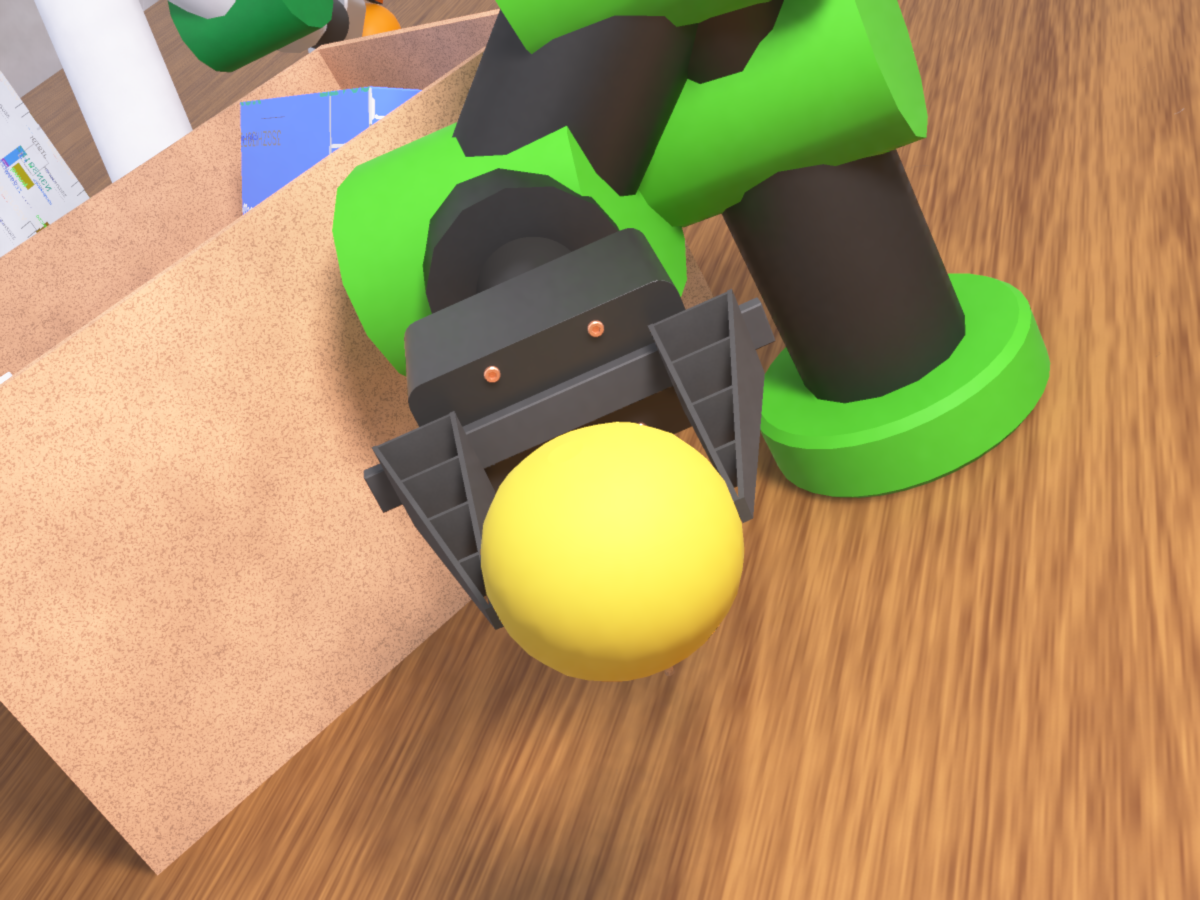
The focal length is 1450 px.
point (135, 154) to point (341, 332) dist (inches): 16
estimated depth of point (326, 559) (inches): 27
point (173, 673) vs point (638, 519) farther: point (173, 673)
